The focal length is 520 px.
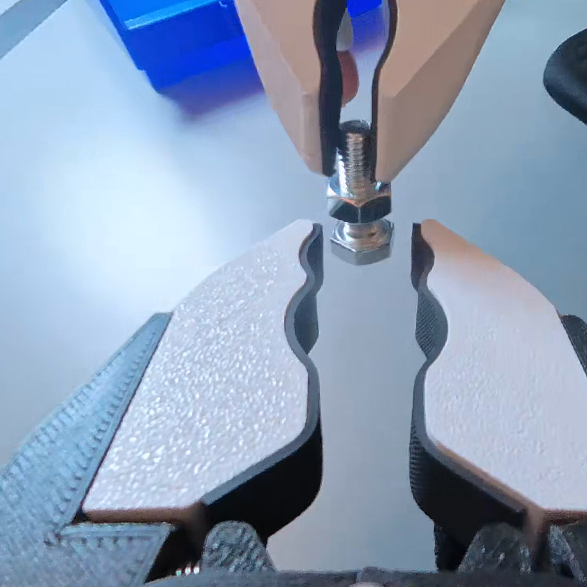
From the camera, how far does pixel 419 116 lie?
11.0cm

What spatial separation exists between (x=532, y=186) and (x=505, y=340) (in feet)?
0.654

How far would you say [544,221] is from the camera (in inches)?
9.30

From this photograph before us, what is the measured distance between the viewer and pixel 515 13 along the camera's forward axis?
355 mm

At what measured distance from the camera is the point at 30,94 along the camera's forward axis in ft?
1.254

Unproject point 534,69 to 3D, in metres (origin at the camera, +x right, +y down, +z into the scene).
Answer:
(0.160, -0.148, 0.311)

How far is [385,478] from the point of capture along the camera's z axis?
18.3cm

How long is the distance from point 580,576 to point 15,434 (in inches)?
8.54

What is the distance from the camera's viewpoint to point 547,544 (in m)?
0.061

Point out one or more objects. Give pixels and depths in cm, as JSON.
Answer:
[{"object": "threaded steel bolt", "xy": [356, 166], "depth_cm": 11.8}]

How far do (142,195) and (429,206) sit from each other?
158 millimetres

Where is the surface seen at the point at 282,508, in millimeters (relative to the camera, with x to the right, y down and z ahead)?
(0, 30, 76)

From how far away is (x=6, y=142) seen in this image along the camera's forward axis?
1.151 feet

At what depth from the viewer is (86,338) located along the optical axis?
0.245 metres
